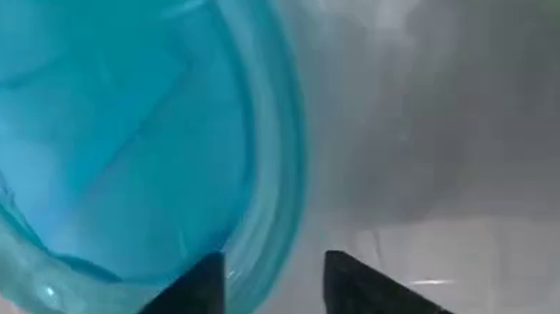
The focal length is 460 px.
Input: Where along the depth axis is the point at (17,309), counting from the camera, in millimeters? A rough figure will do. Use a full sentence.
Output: The estimated depth of the point at (17,309) from the camera is 200 mm.
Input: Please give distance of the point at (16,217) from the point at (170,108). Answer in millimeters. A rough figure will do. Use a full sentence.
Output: The point at (16,217) and the point at (170,108) sit about 93 mm from each other.
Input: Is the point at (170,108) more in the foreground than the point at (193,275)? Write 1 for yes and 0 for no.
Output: 0
